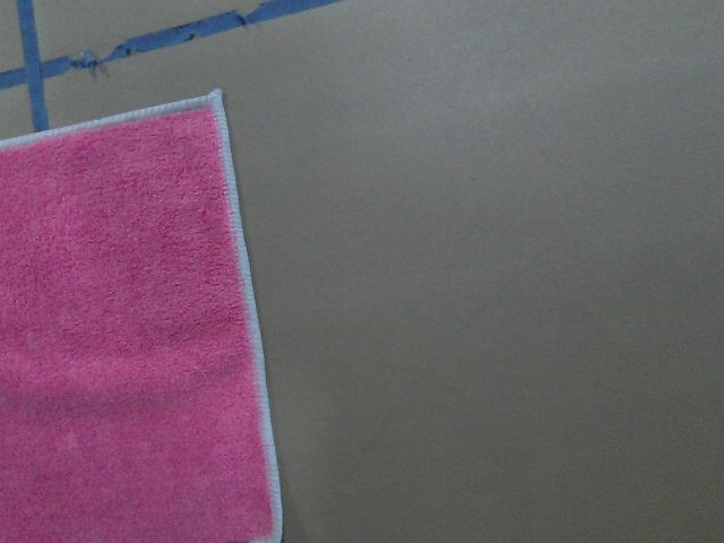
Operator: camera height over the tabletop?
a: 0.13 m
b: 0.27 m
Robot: b
